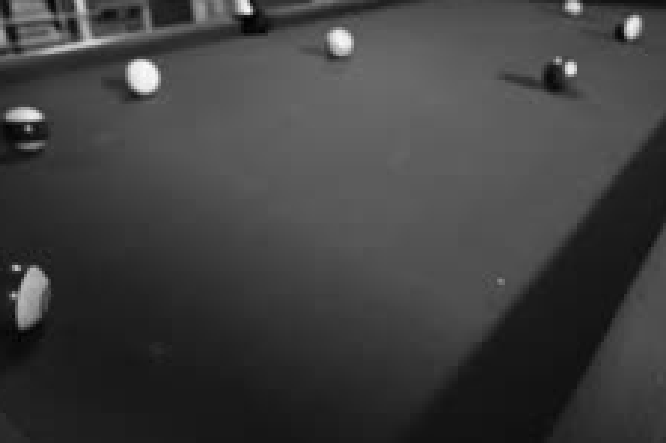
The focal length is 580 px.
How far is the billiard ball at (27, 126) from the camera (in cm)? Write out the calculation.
Opposite edges: (0, 128), (48, 128)
True size ≈ 8.5 cm
Size in the image = 48 - 0 = 48 px
Depth = focal length × true size / size in the image = 580 × 8.5 / 48 = 102.7 cm
